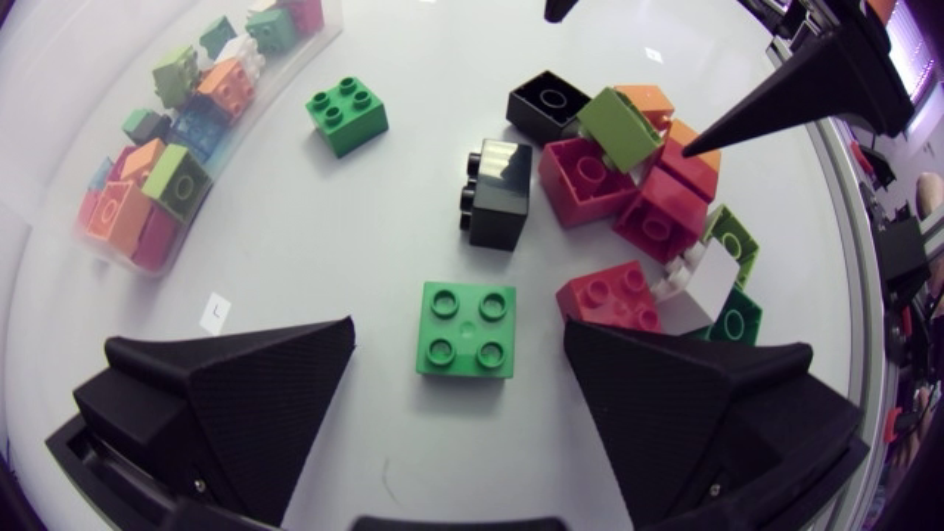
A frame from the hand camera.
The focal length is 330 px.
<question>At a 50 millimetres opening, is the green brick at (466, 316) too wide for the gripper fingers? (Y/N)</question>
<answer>N</answer>
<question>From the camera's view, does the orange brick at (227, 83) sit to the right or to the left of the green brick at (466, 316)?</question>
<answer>Left</answer>
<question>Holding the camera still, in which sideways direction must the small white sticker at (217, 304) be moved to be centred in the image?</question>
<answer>Right</answer>
